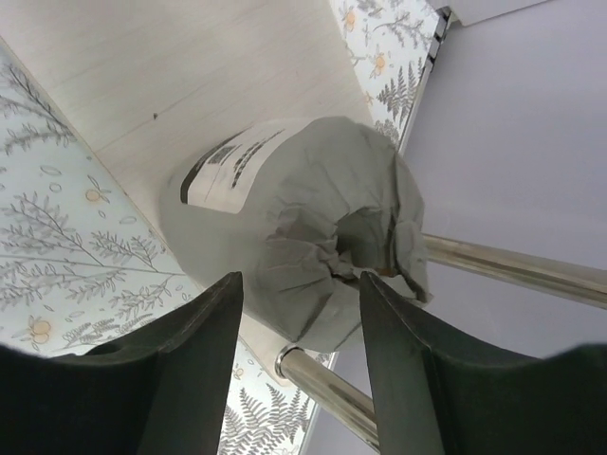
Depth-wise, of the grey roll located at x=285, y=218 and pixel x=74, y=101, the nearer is the grey roll located at x=285, y=218.
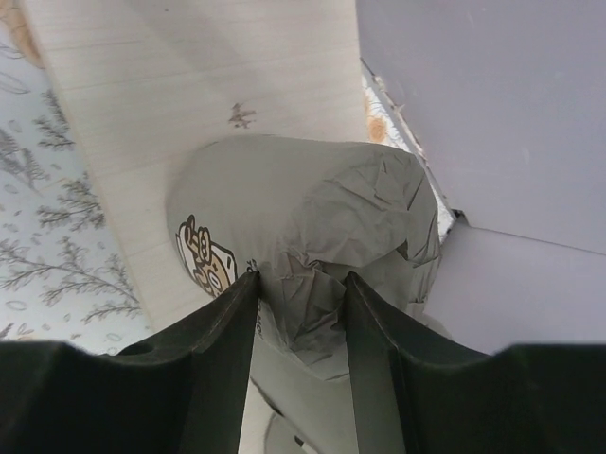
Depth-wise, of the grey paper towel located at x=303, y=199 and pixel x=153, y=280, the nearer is the grey paper towel located at x=303, y=199.
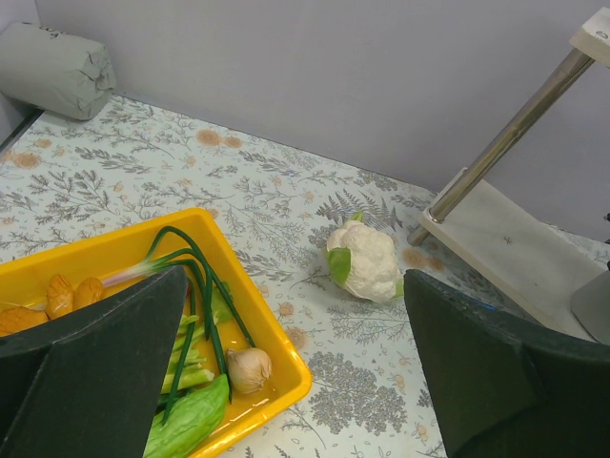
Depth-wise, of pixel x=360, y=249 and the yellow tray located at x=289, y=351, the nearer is the yellow tray located at x=289, y=351.
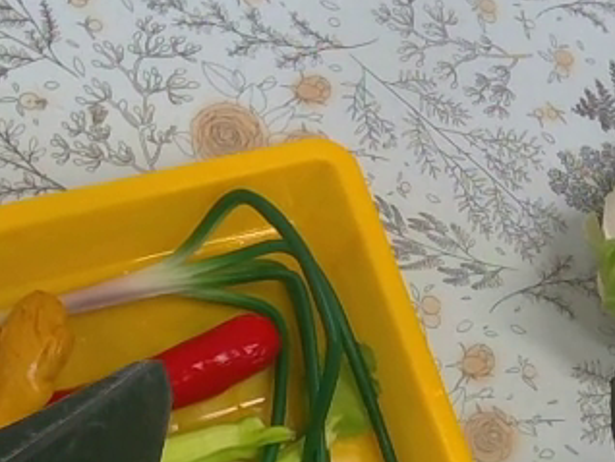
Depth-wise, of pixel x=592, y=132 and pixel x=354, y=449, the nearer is pixel x=354, y=449.
